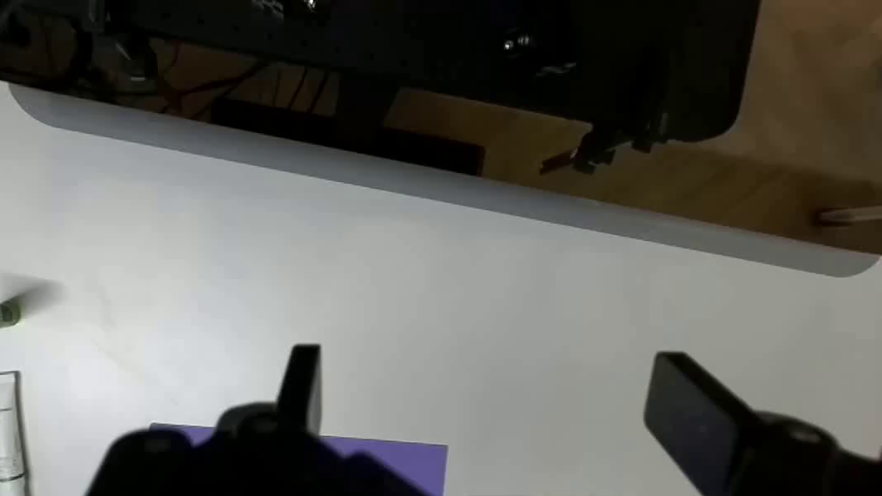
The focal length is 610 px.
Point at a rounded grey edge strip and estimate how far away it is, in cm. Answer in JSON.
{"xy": [76, 115], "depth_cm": 61.7}
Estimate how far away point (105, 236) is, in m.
0.628
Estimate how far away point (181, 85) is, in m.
1.416
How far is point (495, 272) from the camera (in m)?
0.671
